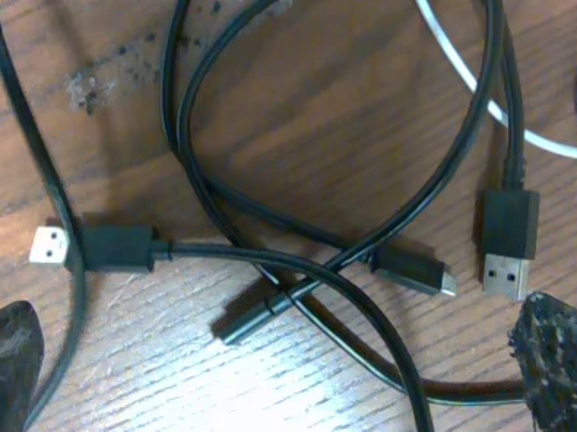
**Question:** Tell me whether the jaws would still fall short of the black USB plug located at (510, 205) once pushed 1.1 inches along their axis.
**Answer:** Yes

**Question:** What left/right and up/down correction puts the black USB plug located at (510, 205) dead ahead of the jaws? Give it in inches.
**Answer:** right 2.9, up 0.2

